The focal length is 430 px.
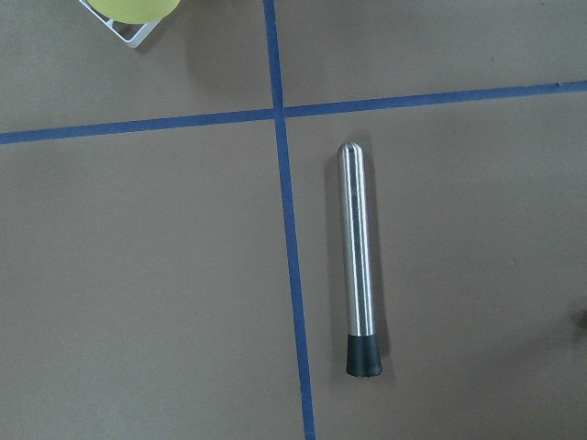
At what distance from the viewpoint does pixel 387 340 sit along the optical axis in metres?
0.402

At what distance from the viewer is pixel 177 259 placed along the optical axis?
1.305 feet

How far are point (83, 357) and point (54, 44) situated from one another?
293 millimetres

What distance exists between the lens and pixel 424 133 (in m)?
0.401

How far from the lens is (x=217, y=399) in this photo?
39.9 cm

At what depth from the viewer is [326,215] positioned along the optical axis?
40.0 cm

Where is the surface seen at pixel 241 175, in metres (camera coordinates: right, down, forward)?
(-0.049, -0.044, 0.398)

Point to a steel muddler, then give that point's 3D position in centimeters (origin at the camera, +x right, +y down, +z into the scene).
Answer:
[358,261], at (5.8, 3.6, 38.7)

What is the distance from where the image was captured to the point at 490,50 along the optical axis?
40.2cm

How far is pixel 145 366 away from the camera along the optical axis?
1.304ft

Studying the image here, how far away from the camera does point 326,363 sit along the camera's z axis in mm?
400

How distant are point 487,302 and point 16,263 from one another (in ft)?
1.449

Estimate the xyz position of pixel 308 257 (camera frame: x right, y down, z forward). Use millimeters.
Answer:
(14, 32, 400)

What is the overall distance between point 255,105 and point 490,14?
23.8 centimetres

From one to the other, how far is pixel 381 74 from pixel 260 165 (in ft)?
0.466
